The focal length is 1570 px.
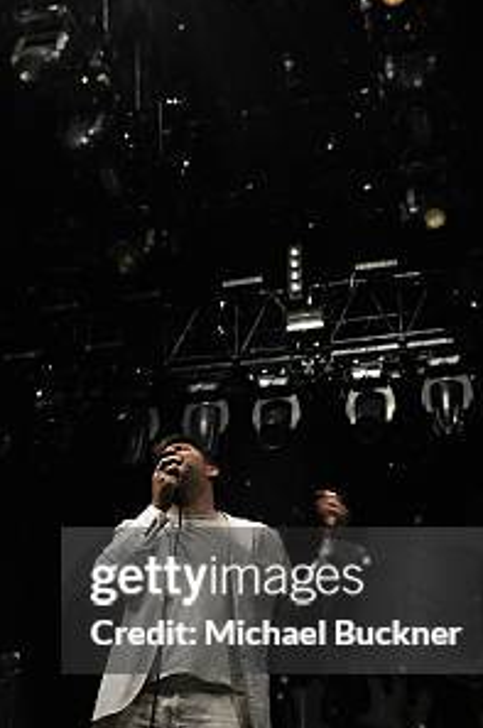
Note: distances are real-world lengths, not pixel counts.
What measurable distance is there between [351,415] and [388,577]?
0.99 metres

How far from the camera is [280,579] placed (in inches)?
150

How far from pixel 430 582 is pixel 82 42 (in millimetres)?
3588

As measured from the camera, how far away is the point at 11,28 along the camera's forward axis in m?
6.71

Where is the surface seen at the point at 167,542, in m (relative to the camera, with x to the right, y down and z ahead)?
(-0.18, 0.43, 3.76)

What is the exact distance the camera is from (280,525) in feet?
28.8

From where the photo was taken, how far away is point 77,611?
29.3 feet

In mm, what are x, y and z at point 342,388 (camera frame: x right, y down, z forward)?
(513, 125, 8028)

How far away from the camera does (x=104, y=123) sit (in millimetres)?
6801

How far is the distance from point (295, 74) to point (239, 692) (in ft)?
13.5

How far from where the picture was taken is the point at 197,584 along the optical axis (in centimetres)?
356

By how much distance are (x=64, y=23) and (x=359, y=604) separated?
369cm

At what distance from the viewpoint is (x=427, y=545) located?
27.5ft

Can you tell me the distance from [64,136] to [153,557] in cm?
349

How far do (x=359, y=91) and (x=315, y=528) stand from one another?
8.19 feet

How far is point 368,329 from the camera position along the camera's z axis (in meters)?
8.28

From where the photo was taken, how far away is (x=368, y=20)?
6287mm

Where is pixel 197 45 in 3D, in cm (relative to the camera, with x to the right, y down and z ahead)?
(-19, -140, 685)
